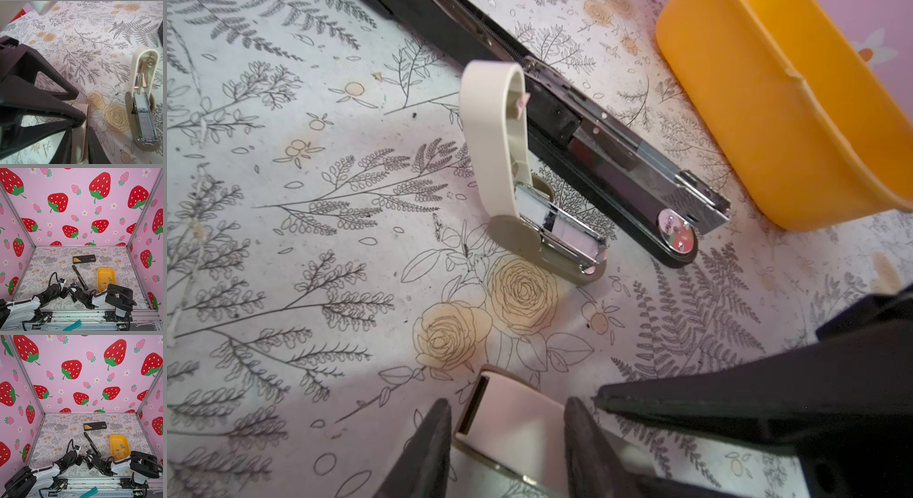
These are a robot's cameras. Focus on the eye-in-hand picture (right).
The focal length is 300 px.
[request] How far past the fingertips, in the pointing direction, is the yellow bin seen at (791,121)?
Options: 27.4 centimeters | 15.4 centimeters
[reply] 15.4 centimeters
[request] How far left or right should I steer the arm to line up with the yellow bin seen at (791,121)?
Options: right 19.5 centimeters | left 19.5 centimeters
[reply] right 19.5 centimeters
